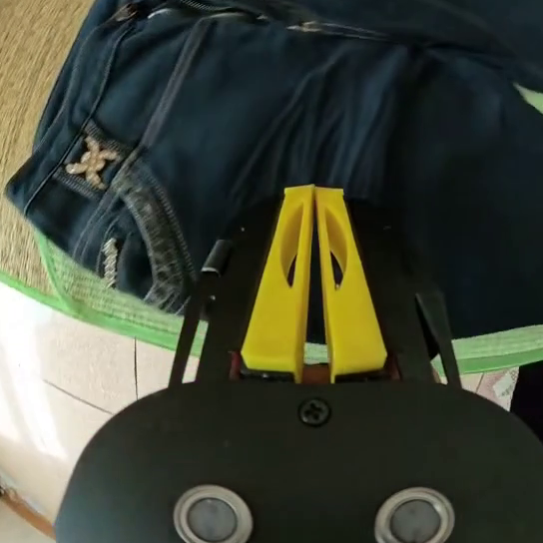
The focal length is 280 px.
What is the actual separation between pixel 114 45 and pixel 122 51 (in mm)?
13

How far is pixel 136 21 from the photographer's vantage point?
183 mm

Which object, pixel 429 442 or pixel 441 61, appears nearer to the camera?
pixel 429 442

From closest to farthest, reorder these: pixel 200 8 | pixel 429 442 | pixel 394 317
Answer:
pixel 429 442
pixel 394 317
pixel 200 8

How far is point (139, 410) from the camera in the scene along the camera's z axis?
0.059 metres

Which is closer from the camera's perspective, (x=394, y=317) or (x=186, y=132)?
(x=394, y=317)

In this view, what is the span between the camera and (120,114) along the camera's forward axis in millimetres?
207

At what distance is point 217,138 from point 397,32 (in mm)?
199

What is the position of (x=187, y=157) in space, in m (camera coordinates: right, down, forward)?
(-0.070, -0.087, 0.209)

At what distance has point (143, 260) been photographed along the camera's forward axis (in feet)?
0.699

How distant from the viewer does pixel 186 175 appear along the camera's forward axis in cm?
21.0

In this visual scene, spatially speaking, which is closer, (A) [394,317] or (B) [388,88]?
(A) [394,317]

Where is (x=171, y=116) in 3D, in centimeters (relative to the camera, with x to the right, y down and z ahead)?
(-8.9, -12.4, 20.5)

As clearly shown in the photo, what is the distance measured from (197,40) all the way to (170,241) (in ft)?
0.578

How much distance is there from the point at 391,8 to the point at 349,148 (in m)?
0.160

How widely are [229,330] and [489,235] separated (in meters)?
0.258

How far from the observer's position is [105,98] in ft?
0.665

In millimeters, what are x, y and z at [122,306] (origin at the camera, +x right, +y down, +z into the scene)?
(-131, 36, 236)

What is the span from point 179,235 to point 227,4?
21.2 cm

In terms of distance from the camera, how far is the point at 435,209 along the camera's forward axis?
0.691 feet

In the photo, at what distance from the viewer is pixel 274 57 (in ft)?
0.617

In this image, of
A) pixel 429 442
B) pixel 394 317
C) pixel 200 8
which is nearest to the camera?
pixel 429 442

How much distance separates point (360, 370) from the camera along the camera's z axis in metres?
0.067
